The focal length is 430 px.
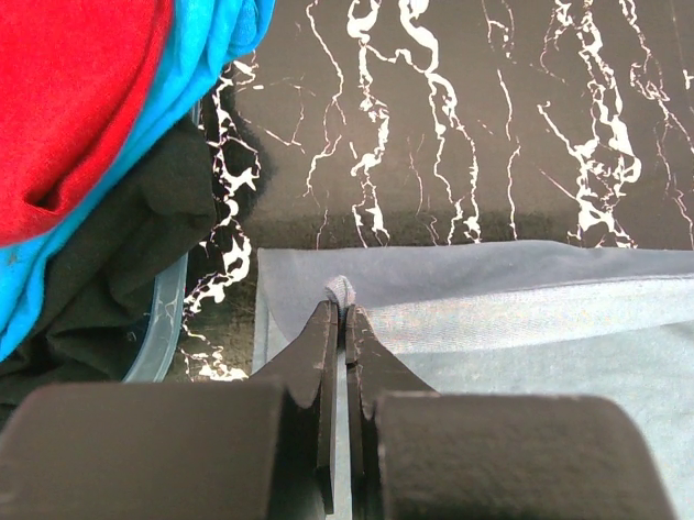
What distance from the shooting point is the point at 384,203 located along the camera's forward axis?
0.281m

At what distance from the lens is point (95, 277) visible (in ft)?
0.580

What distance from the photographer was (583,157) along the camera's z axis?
309mm

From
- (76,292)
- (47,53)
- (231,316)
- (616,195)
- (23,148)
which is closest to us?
(23,148)

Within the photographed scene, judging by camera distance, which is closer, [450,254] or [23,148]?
[23,148]

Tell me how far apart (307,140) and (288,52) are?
0.209 feet

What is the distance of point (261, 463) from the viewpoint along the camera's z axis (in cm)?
4.0

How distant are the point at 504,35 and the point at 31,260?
32.8cm

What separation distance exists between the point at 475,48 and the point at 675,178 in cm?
18.0

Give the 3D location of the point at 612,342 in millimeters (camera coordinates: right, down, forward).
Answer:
(178, 55, 284)

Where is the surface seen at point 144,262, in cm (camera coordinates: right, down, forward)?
(-8.2, 0.1, 17.4)

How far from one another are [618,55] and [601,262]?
17.5 centimetres

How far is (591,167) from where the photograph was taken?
12.16 inches

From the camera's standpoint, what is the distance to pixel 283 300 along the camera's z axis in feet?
0.838

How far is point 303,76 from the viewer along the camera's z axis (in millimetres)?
287

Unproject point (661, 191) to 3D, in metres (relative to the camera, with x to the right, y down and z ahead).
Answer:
(0.234, -0.051, 0.314)

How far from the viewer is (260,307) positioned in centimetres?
25.8

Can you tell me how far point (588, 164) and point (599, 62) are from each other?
0.086 meters

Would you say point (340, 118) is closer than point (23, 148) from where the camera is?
No

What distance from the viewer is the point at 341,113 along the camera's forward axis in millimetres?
286

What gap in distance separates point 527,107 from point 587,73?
0.062m

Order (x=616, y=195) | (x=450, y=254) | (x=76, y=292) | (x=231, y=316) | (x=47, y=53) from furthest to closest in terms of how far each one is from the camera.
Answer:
(x=616, y=195)
(x=450, y=254)
(x=231, y=316)
(x=76, y=292)
(x=47, y=53)

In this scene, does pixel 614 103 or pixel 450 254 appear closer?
pixel 450 254
